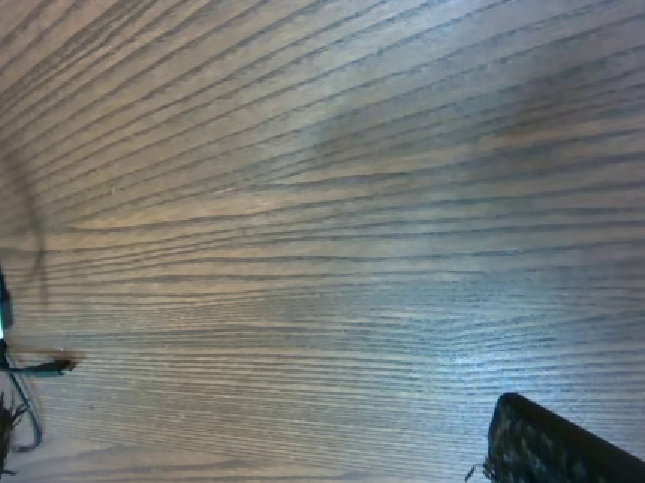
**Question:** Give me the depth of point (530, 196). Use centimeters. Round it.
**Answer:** 19 centimeters

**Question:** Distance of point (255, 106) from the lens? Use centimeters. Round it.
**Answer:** 21 centimeters

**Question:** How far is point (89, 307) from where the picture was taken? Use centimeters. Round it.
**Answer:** 29 centimeters

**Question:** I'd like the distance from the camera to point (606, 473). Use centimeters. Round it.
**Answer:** 7 centimeters

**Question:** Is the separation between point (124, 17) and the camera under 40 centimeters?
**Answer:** Yep

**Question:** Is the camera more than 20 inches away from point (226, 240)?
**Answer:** Nope

